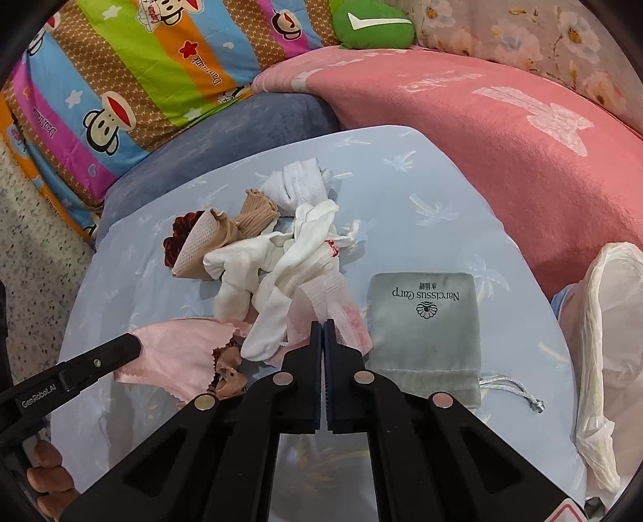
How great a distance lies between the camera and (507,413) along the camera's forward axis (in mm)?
102

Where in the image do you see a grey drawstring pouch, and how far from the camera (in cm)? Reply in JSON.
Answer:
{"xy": [425, 321], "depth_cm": 15.2}

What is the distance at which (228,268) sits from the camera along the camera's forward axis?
0.154 m

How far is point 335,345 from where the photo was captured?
101 mm

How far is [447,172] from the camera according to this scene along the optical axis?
0.784ft

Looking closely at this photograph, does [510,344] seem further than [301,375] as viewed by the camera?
Yes

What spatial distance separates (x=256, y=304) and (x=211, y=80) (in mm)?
895

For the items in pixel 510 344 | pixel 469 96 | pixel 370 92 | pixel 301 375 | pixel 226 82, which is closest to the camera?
pixel 301 375

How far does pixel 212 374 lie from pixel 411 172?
0.265 meters

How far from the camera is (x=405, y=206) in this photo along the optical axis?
8.67 inches

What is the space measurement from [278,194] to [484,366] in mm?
214

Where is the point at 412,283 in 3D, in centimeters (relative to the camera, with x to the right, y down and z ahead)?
(6.3, 0.9, 16.9)

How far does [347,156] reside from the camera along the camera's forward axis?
11.50 inches

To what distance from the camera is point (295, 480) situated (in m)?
0.111

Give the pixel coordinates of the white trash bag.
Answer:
(603, 341)

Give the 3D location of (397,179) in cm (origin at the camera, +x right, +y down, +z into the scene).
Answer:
(7.9, -9.7, 24.5)

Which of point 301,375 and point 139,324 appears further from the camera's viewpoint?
point 139,324

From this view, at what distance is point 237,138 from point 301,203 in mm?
438

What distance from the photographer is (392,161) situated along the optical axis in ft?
0.878

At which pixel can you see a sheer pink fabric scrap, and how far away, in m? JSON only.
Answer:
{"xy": [321, 304], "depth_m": 0.135}
